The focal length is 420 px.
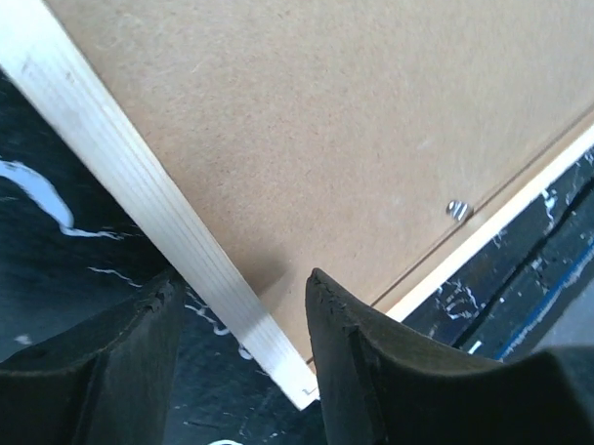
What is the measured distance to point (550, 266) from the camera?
1.153 feet

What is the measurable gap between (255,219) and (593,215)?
327 millimetres

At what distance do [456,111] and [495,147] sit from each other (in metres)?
0.036

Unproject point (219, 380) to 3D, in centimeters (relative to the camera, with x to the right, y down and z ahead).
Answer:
(-3.4, 7.0, 18.3)

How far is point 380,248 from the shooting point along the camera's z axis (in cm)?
18.3

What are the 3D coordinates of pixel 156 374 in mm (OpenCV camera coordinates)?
(-36, 39, 104)

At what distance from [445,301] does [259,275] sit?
0.161 meters

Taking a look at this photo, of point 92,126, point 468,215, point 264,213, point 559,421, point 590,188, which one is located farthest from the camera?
point 590,188

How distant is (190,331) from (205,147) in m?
0.078

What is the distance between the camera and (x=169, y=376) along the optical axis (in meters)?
0.120

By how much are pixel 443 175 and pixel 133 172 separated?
12.7 centimetres

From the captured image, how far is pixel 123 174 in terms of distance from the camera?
109 mm

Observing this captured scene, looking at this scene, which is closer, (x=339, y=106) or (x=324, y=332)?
(x=324, y=332)

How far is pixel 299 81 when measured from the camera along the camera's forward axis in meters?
0.125

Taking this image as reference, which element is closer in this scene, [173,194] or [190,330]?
[173,194]

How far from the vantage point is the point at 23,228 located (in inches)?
4.29

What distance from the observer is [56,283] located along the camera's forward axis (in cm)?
12.1

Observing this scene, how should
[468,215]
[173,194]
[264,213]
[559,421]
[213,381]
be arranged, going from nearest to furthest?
1. [559,421]
2. [173,194]
3. [264,213]
4. [213,381]
5. [468,215]

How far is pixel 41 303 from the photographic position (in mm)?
121

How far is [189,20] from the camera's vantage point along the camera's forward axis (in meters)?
0.101

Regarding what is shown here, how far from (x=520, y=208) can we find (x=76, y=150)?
0.215m

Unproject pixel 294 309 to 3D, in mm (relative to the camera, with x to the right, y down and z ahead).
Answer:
(-1, 35, 172)
